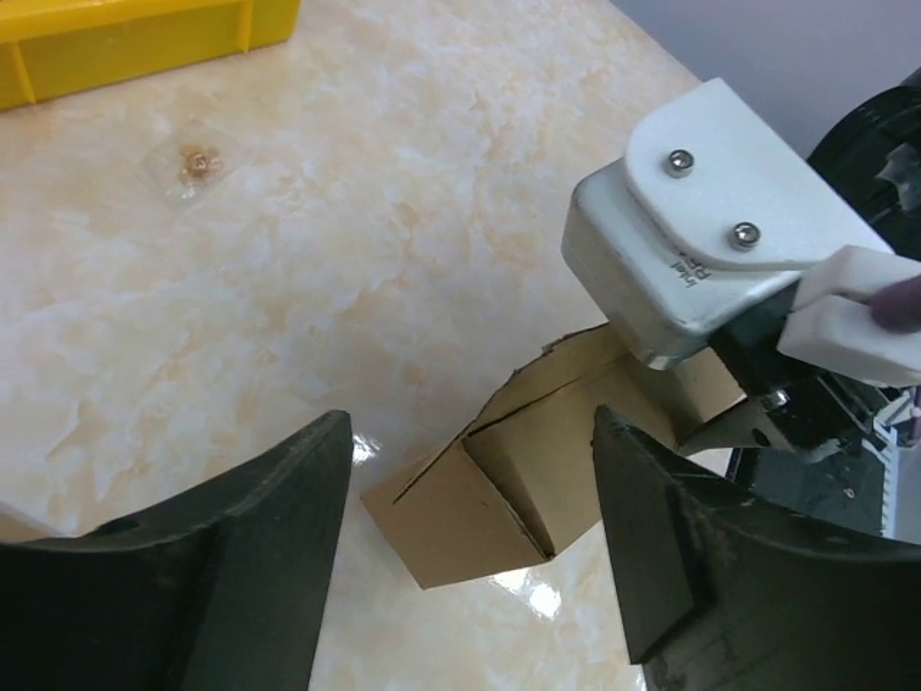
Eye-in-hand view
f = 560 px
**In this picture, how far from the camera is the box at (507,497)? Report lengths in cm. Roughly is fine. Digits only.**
18

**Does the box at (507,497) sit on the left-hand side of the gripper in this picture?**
No

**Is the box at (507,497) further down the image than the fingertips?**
Yes

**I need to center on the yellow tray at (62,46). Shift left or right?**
left

